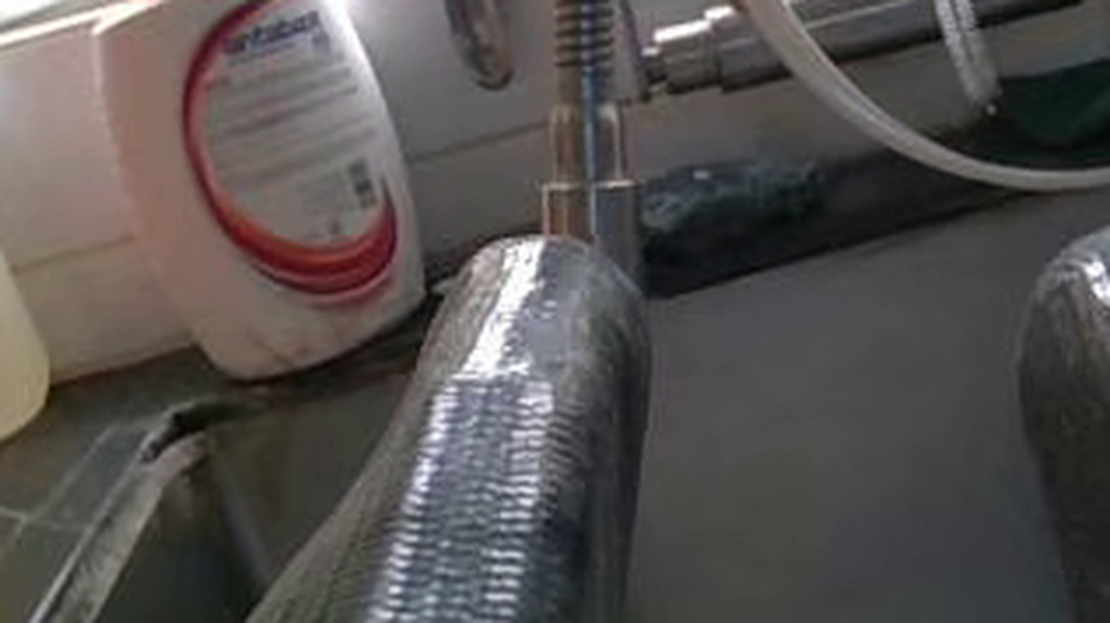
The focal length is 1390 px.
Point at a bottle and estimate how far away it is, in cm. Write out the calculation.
Pixel: (253, 138)
Endpoints: (110, 121), (357, 45)
Span in the image = √((357 − 110)² + (121 − 45)²) = 258 px
Physical span ≈ 8.5 cm
Depth = focal length × physical span / span in the image = 1390 × 8.5 / 258 = 45.8 cm
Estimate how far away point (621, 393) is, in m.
0.087
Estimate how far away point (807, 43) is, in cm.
46.8
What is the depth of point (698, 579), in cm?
51.7
